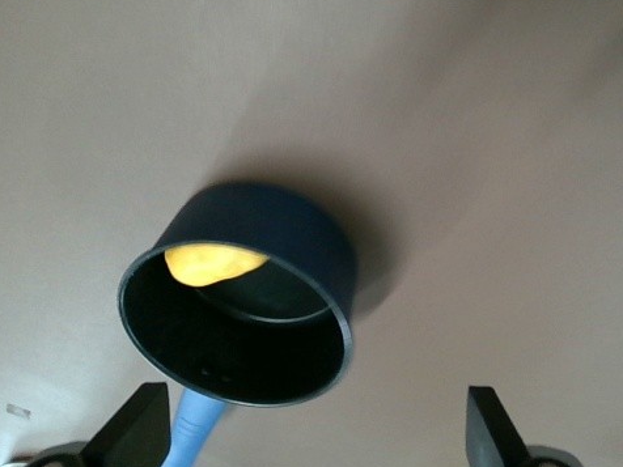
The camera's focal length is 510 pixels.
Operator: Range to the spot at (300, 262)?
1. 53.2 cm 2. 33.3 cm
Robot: 2
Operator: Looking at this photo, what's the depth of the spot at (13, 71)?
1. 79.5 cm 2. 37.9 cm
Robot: 2
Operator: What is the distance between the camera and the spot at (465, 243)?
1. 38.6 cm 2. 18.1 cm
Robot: 1
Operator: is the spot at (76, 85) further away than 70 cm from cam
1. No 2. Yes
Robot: 1
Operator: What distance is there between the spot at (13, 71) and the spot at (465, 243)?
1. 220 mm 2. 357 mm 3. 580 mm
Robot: 2
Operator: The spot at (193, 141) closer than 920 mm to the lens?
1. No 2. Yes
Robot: 2
